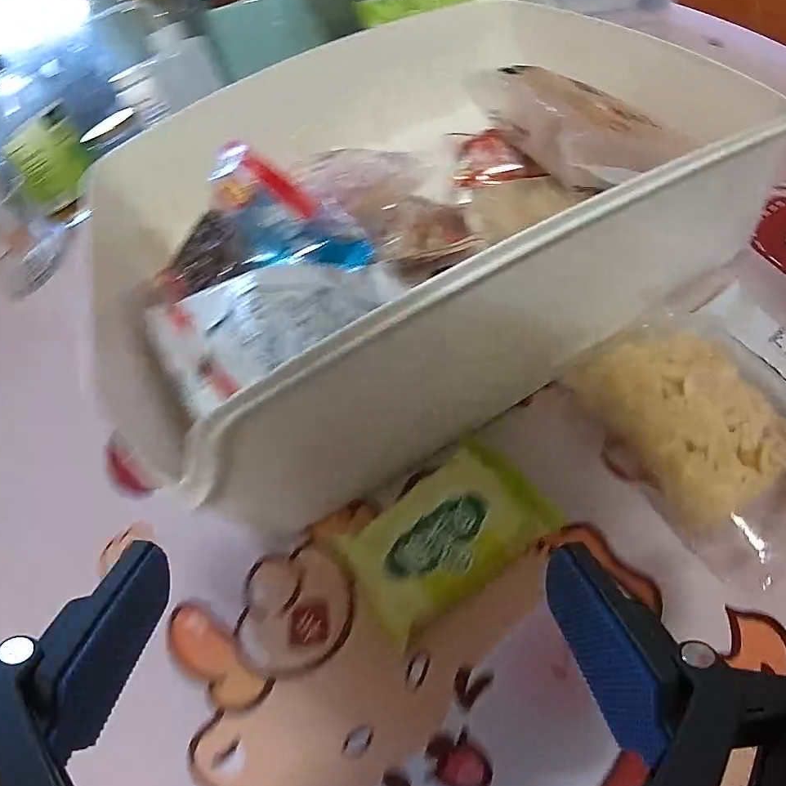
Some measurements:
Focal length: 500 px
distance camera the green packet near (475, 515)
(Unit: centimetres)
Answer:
15.8 cm
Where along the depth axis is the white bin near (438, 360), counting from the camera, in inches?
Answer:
5.6 in
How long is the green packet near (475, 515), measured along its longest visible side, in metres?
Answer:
0.067 m
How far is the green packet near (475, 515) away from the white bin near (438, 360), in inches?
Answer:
2.1 in
